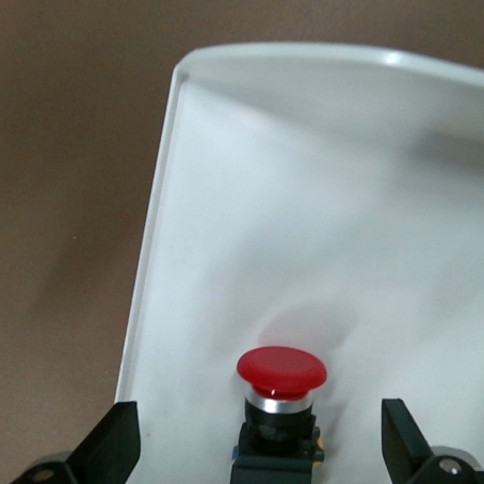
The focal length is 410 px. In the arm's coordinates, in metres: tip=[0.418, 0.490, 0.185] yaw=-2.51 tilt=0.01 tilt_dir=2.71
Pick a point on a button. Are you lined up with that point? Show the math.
Button: pixel (279, 417)
Spot straight below the gripper: (260, 404)
Error right in the image ~ 0.008 m
Error up in the image ~ -0.006 m
Image right, in the arm's axes = (cos(yaw), sin(yaw)) = (cos(-2.51), sin(-2.51)) = (-0.807, -0.590)
Image up, in the arm's axes = (-sin(yaw), cos(yaw)) = (0.590, -0.807)
Move = error right * image right + error up * image up = 0.008 * (-0.807, -0.590) + (-0.006) * (0.590, -0.807) = (-0.010, 0.000) m
New position = tip + move = (0.418, 0.490) + (-0.010, 0.000) = (0.408, 0.490) m
Distance to move = sqrt((-0.010)**2 + 0.000**2) = 0.010 m
Lined up (within 0.02 m)? 0.010 < 0.02, so yes
